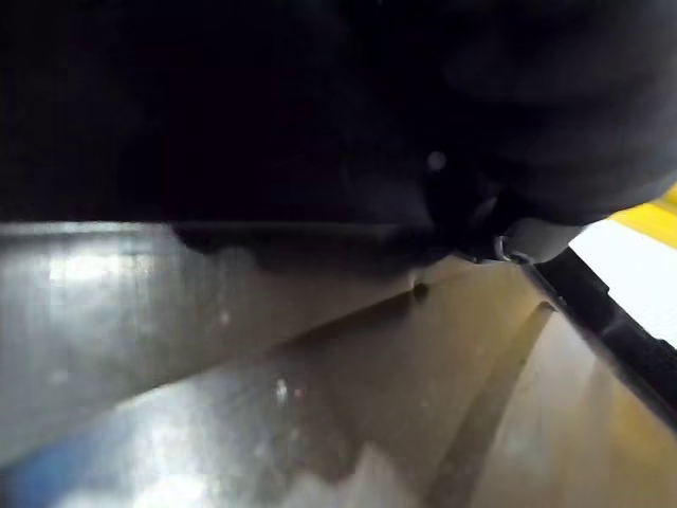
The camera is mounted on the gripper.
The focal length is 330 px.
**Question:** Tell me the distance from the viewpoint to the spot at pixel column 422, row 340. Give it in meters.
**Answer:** 0.105 meters

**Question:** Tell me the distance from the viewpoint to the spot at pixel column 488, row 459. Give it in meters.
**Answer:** 0.098 meters

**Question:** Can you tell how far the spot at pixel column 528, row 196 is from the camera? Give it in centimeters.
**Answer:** 8.2 centimeters

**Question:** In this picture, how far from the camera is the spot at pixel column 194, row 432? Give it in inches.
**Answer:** 2.2 inches

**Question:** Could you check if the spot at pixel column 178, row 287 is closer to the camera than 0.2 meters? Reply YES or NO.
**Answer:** YES

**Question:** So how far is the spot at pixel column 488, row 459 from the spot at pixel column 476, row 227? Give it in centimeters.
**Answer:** 7.2 centimeters

